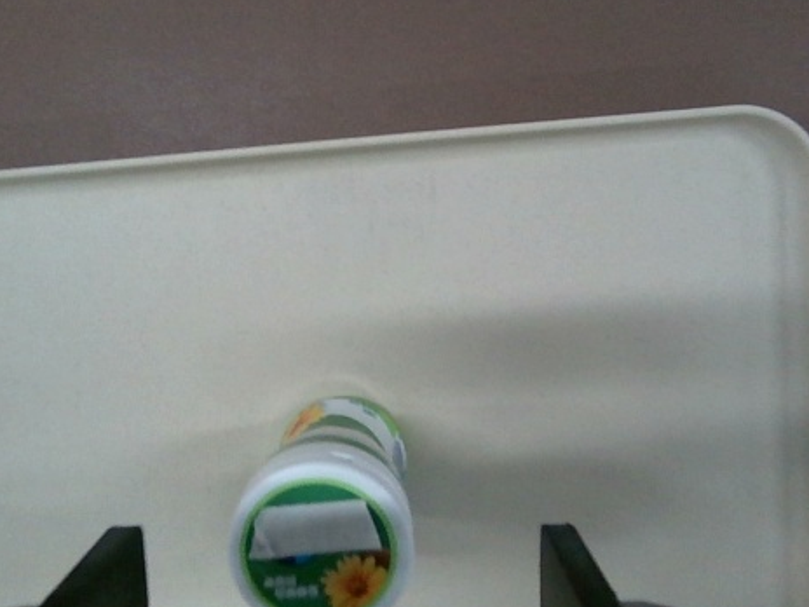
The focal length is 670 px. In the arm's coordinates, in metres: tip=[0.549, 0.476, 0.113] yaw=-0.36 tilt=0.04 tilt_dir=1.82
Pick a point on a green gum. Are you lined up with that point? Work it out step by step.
Green gum: at (325, 531)
Where the gripper would land: (358, 472)
Offset right in the picture ~ -0.010 m
Offset up in the picture ~ -0.017 m
Picture right, in the arm's axes = (cos(yaw), sin(yaw)) = (cos(-0.36), sin(-0.36)) = (0.936, -0.352)
Picture up, in the arm's axes = (-sin(yaw), cos(yaw)) = (0.352, 0.936)
Move = offset right * picture right + offset up * picture up = -0.010 * (0.936, -0.352) + (-0.017) * (0.352, 0.936) = (-0.015, -0.012) m
New position = tip + move = (0.549, 0.476) + (-0.015, -0.012) = (0.534, 0.464) m
Distance to move = sqrt((-0.015)**2 + (-0.012)**2) = 0.019 m
Lined up (within 0.02 m)? 0.019 < 0.02, so yes
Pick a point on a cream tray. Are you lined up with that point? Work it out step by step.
Cream tray: at (605, 316)
Where the gripper would land: (358, 472)
Offset right in the picture ~ 0.094 m
Offset up in the picture ~ 0.033 m
Picture right, in the arm's axes = (cos(yaw), sin(yaw)) = (cos(-0.36), sin(-0.36)) = (0.936, -0.352)
Picture up, in the arm's axes = (-sin(yaw), cos(yaw)) = (0.352, 0.936)
Move = offset right * picture right + offset up * picture up = 0.094 * (0.936, -0.352) + 0.033 * (0.352, 0.936) = (0.100, -0.002) m
New position = tip + move = (0.549, 0.476) + (0.100, -0.002) = (0.649, 0.474) m
Distance to move = sqrt(0.100**2 + (-0.002)**2) = 0.100 m
Lined up (within 0.02 m)? 0.100 >= 0.02, so no
